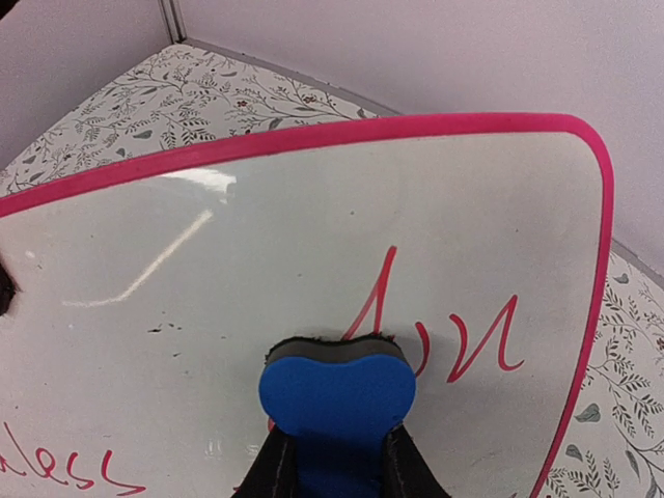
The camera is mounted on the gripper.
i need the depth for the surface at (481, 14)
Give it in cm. 28.7 cm
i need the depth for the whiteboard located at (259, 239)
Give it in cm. 8.9 cm
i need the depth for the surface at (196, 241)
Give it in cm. 8.7 cm
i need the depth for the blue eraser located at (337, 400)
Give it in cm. 7.7 cm
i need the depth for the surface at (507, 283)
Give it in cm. 10.0 cm
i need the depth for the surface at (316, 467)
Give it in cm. 7.7 cm
